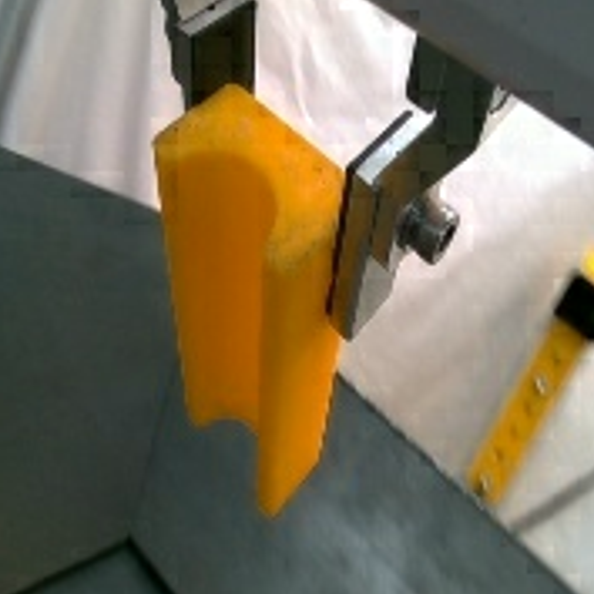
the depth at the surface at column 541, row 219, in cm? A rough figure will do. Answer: Roughly 49 centimeters
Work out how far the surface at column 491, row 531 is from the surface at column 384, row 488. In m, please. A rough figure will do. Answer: Roughly 0.09 meters
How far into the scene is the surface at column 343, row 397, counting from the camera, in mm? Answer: Roughly 460 millimeters
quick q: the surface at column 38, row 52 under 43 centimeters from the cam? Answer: Nope
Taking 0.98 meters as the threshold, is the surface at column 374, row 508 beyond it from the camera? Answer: Nope
